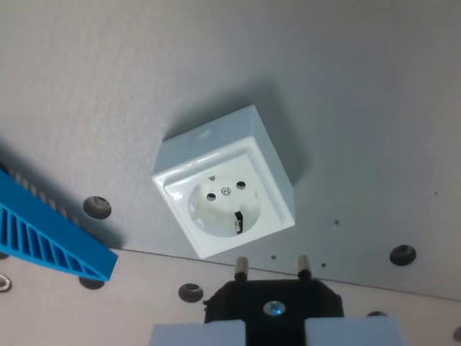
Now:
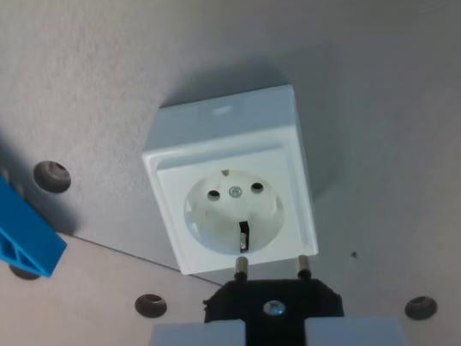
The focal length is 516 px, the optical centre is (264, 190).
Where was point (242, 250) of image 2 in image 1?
[238, 232]
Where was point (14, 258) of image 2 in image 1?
[81, 271]
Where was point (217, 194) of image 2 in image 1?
[213, 195]
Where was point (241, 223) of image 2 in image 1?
[236, 213]
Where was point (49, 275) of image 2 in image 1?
[108, 279]
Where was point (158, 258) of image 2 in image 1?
[188, 254]
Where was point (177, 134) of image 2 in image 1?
[175, 158]
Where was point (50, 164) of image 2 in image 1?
[94, 198]
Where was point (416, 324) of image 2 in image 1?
[400, 270]
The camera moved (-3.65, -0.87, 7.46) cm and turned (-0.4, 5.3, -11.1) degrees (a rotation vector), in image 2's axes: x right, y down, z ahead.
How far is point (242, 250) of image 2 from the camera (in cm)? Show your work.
Same point in image 1: (238, 232)
Lens distortion: small
Without the rotation = (238, 232) rotated by (0.4, -5.3, 11.1) degrees = (183, 218)
Parallax in x = 183 - 242 = -59 px
Pixels from centre = 183 - 264 = -81 px
Depth = (focal length · move right - pixels from centre · move ahead) / parallax = (516 · (-3.65) - (-81) · 7.46) / (-59) = (-1883.4 - (-604.26)) / (-59) = -1279.14 / (-59) = 21.7 cm
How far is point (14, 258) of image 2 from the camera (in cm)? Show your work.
Same point in image 1: (81, 271)
Lens distortion: small
Without the rotation = (81, 271) rotated by (0.4, -5.3, 11.1) degrees = (13, 228)
Parallax in y = 228 - 258 = -30 px
Pixels from centre = 228 - 190 = 38 px
Depth = (focal length · move down - pixels from centre · move ahead) / parallax = (516 · (-0.87) - 38 · 7.46) / (-30) = (-448.92 - 283.48) / (-30) = -732.4 / (-30) = 24.4 cm
